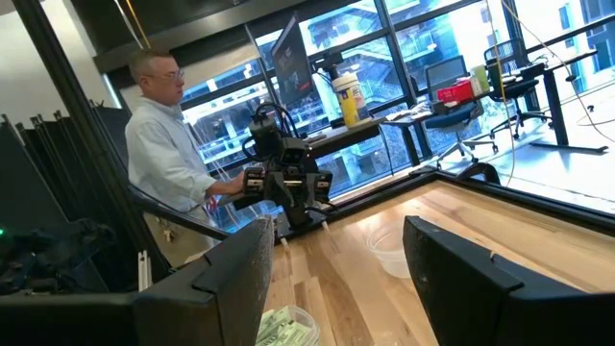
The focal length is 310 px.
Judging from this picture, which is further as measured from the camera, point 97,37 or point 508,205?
point 97,37

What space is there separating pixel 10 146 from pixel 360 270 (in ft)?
5.208

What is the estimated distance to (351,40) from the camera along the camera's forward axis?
2.796 m

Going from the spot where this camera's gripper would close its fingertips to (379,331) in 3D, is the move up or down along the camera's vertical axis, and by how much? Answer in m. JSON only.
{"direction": "down", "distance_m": 0.170}

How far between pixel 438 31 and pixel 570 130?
1423 millimetres

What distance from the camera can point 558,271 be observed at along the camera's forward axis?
0.356 metres

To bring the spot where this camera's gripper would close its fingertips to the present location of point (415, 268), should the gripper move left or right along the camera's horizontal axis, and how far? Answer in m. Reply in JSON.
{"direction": "right", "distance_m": 0.021}

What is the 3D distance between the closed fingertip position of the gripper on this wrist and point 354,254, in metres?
0.487

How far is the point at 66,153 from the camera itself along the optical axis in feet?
4.980

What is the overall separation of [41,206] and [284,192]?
4.230 feet

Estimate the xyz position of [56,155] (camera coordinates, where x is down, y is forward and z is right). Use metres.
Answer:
(-0.090, 1.497, -1.244)

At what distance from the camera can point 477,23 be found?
2.921 metres

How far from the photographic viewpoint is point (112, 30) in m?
2.241

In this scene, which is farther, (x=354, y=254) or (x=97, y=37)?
(x=97, y=37)

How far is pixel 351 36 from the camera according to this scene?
279.1cm

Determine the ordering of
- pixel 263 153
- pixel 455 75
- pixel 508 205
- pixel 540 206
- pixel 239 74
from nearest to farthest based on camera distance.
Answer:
pixel 540 206 < pixel 508 205 < pixel 263 153 < pixel 239 74 < pixel 455 75

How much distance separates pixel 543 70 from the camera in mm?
2305

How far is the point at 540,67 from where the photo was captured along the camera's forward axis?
2308mm

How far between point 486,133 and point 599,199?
4.455ft

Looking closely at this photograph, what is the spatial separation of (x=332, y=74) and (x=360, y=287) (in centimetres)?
105.1

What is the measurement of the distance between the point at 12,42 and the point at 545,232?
2.566 metres

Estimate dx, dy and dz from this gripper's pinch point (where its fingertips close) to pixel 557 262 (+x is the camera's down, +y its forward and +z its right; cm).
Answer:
(8.8, 26.1, 28.4)

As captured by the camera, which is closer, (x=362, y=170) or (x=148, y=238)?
(x=148, y=238)

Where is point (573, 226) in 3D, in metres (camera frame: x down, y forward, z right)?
(0.072, 0.424, 0.359)

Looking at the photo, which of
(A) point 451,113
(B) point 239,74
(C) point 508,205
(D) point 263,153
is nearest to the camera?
(C) point 508,205

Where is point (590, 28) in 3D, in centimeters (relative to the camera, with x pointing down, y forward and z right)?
(-135.8, 288.9, 259.9)

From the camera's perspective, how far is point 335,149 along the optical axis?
115.5cm
